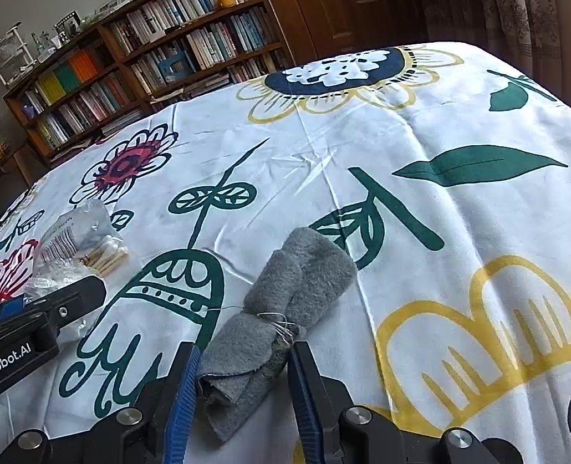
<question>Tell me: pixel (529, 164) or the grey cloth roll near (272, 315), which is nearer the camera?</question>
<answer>The grey cloth roll near (272, 315).</answer>
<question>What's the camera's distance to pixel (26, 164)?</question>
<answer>About 164.0 cm.</answer>
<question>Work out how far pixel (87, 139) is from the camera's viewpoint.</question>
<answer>About 175.2 cm.</answer>
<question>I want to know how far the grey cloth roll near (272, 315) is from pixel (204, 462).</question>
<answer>About 6.3 cm.</answer>
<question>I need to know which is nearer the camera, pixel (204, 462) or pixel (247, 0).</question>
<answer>Pixel (204, 462).</answer>
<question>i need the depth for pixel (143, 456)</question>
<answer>About 5.9 cm.</answer>
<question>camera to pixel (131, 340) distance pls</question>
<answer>About 16.2 cm.</answer>
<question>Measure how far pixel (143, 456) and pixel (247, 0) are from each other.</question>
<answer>About 177.0 cm.</answer>
